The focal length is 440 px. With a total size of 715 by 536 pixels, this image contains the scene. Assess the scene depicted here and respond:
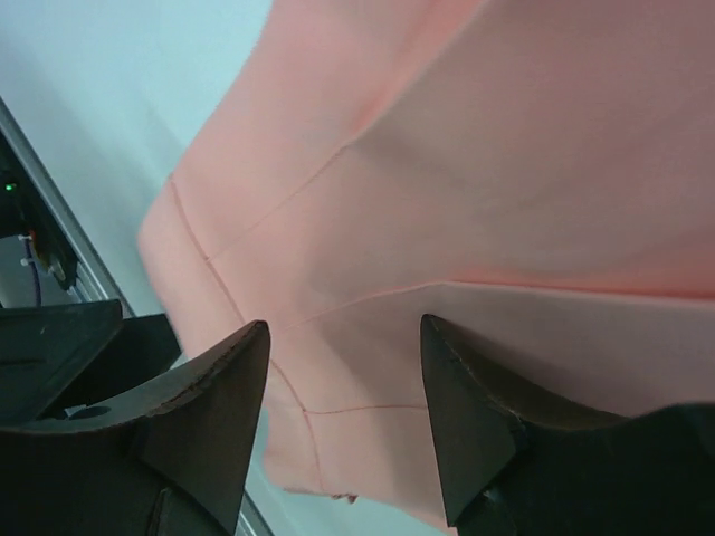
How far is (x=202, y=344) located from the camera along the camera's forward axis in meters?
0.25

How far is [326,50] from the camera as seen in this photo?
0.14 metres

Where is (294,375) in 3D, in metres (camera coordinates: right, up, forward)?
(-0.032, -0.050, 0.213)

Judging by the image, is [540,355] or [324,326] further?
[324,326]

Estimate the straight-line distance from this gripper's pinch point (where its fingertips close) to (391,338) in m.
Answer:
0.02

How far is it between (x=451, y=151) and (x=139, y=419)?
0.09 meters

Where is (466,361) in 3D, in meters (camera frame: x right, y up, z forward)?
(0.024, -0.021, 0.101)

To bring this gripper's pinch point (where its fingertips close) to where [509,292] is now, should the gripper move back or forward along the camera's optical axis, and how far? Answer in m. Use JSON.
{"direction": "back", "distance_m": 0.030}

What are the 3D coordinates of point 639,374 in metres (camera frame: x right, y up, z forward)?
(0.066, -0.025, 0.104)

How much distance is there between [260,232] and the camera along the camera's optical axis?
191 millimetres

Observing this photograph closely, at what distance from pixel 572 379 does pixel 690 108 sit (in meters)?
0.07

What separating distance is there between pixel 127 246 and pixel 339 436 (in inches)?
9.05

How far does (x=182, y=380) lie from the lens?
92 millimetres

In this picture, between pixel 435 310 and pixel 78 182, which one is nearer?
pixel 435 310

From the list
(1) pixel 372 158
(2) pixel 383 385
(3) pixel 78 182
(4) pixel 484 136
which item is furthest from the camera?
(3) pixel 78 182

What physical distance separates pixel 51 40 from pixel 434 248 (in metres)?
0.32

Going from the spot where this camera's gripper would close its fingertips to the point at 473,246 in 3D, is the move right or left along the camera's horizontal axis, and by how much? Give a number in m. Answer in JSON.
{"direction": "right", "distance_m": 0.037}

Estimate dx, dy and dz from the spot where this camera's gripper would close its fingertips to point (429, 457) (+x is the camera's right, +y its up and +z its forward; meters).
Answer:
(0.032, -0.052, 0.020)

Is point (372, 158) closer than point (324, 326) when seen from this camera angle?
Yes

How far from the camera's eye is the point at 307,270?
17.6 centimetres

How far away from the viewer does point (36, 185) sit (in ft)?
1.37

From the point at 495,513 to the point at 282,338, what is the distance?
15.0cm

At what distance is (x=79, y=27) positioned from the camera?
0.863ft

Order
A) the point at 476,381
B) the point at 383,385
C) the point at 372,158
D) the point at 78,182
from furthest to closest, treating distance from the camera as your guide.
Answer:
the point at 78,182, the point at 383,385, the point at 372,158, the point at 476,381

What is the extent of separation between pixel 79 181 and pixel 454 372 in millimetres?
371

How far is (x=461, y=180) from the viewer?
118 millimetres

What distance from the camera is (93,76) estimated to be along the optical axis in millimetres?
274
